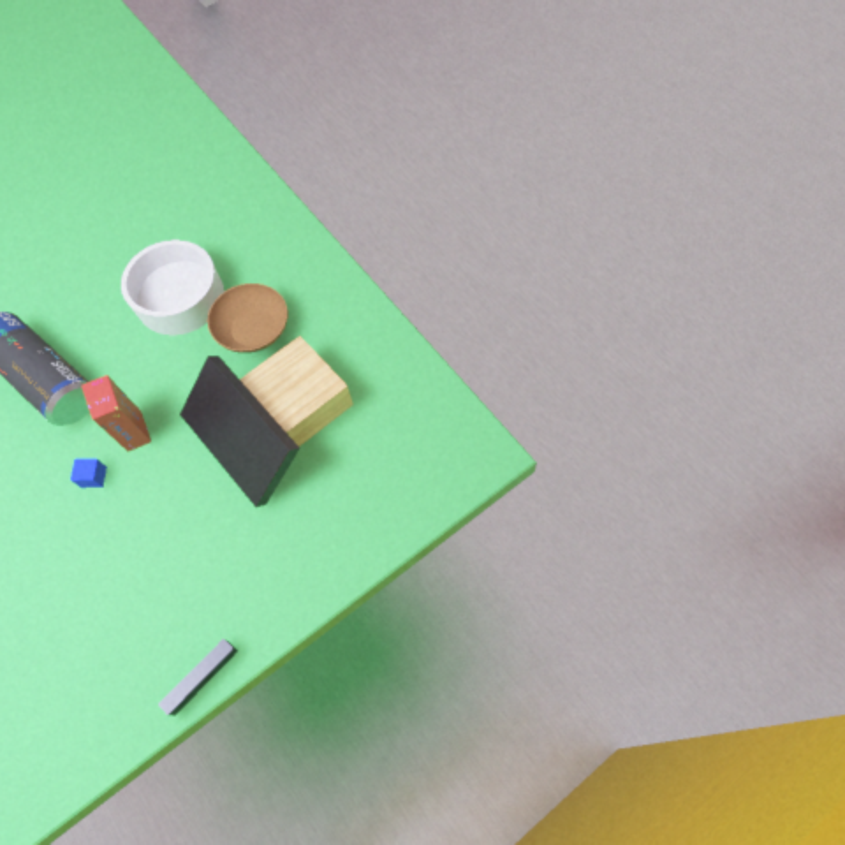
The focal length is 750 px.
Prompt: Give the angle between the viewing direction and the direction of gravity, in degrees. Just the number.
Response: 25

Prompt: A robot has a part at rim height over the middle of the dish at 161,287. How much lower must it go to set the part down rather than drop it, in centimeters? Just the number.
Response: 3.0

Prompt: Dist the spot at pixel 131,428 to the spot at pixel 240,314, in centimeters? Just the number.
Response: 17.2

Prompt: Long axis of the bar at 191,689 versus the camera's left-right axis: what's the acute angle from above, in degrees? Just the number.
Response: 47

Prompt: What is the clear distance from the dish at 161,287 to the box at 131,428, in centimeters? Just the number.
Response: 9.0

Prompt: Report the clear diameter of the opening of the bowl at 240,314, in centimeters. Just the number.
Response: 8.0

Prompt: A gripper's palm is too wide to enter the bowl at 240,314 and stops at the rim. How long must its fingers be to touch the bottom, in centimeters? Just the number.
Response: 2.2

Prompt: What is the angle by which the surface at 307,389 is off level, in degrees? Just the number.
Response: 0

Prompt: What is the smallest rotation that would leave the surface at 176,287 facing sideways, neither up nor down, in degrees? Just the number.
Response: 90

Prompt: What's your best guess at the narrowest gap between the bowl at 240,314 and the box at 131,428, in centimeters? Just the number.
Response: 10.0

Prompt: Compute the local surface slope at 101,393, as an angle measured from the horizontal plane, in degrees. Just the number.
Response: 1

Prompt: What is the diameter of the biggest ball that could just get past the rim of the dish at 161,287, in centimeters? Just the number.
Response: 8.6

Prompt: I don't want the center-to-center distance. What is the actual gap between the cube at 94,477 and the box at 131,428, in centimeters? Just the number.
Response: 2.3

